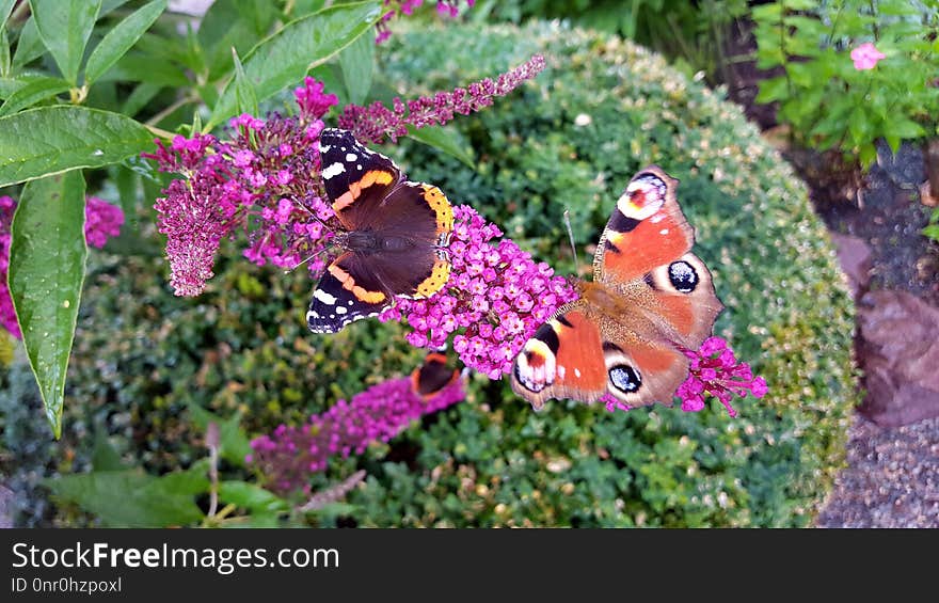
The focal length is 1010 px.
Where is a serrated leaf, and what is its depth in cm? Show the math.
Pixel: (49, 280)
Edge pixels: (51, 177), (56, 435)
Size in the image = sqrt((56 - 51)^2 + (435 - 177)^2) = 258 px
Real size ≈ 8.1 cm
Distance = focal length * real size / size in the image = 1010 * 8.1 / 258 = 31.7 cm
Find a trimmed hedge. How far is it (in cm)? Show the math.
Pixel: (529, 206)
Edge pixels: (70, 371), (839, 275)
Size in the image = sqrt((839 - 70)^2 + (371 - 275)^2) = 775 px
Real size ≈ 38.4 cm
Distance = focal length * real size / size in the image = 1010 * 38.4 / 775 = 50.0 cm
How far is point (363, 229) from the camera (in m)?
0.331
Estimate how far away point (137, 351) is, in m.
0.527
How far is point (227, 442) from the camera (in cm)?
43.6
